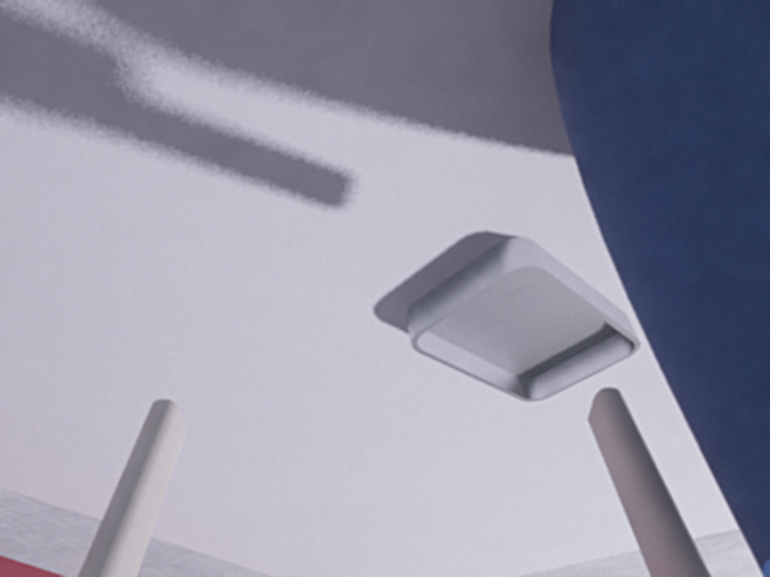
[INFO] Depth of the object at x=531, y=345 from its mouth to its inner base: 0.8 centimeters
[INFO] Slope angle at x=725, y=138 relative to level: 88 degrees
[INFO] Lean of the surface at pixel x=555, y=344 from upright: 90 degrees
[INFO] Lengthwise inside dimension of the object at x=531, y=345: 6.0 centimeters
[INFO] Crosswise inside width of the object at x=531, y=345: 3.9 centimeters
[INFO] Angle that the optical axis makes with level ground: 40 degrees
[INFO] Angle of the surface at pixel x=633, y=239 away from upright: 2 degrees
